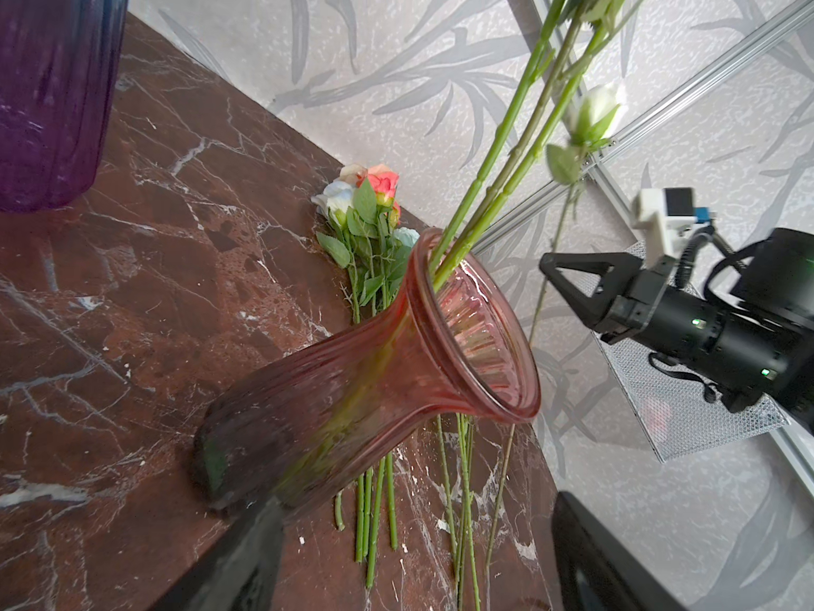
To shift the view from the red vase at (310, 420) toward the purple vase at (15, 59), should the camera pan right or left? Answer: left
If the red vase at (310, 420) were turned to face the purple vase at (15, 59), would it be facing to the right or left in the photo? Answer: left
Turn the image a quarter turn counterclockwise. Which of the red vase at (310, 420) or the purple vase at (15, 59) would then be further right? Answer: the red vase
